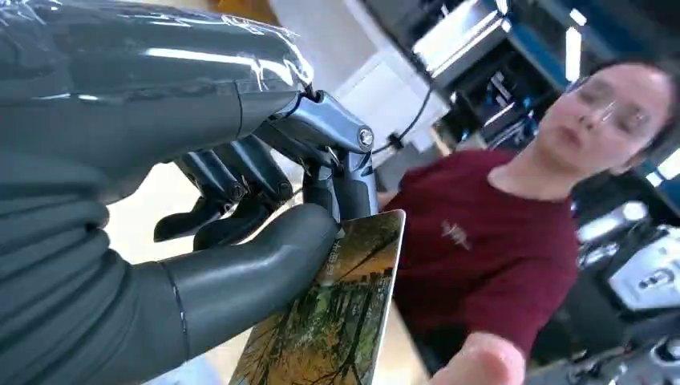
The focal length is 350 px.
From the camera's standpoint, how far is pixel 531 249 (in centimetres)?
59.9

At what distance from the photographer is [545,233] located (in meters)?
0.599

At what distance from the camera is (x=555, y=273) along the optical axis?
571 mm
